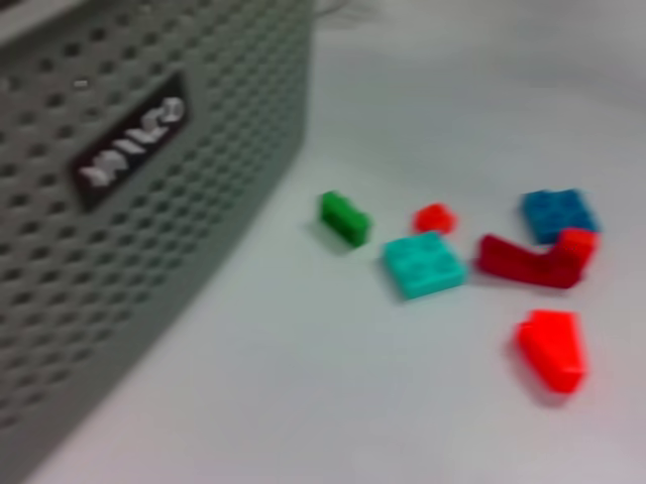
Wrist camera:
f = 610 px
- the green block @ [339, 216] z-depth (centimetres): 31.8
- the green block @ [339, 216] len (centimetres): 3.3
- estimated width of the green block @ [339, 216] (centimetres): 1.7
